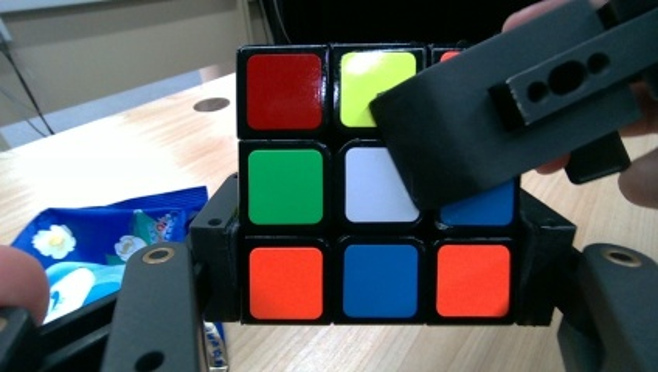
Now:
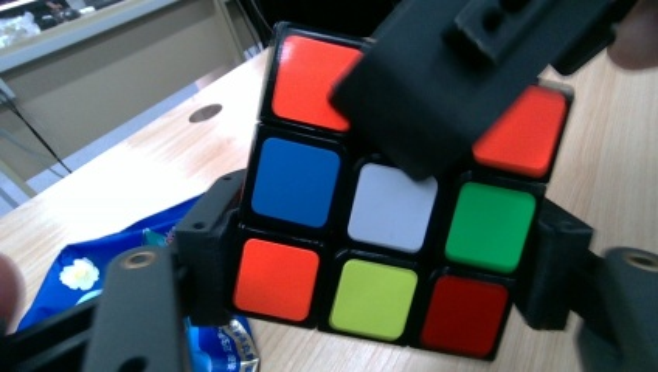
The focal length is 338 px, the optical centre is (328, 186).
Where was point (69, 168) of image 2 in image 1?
[51, 127]
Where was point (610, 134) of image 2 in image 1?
[595, 214]
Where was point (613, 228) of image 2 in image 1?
hidden
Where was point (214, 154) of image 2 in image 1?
[214, 147]
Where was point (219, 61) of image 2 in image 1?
[229, 55]
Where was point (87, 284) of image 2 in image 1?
[60, 253]
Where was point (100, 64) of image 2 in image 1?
[108, 29]
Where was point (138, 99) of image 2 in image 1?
[139, 73]
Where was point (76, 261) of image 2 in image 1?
[54, 226]
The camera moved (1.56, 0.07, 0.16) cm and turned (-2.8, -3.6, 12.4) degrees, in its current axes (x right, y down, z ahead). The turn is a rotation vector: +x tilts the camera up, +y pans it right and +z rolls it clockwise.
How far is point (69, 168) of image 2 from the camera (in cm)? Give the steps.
Same point in image 1: (51, 127)
Lens distortion: small
Corrected for the turn = (51, 127) rotated by (2.8, 3.6, -12.4) degrees = (76, 170)
Parallax in x = 76 - 69 = 7 px, too small to triangulate
Depth by eye ≈ 137.9 cm
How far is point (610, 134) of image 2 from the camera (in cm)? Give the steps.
Same point in image 1: (595, 214)
Lens distortion: small
Corrected for the turn = (595, 214) rotated by (2.8, 3.6, -12.4) degrees = (630, 135)
Parallax in x = 630 - 610 = 20 px
Pixels from centre = 630 - 328 = 302 px
Depth = (focal length * move right - pixels from centre * move ahead) / parallax = (338 * 1.56 - 302 * 0.16) / 20 = (527.28 - 48.32) / 20 = 478.96 / 20 = 23.9 cm
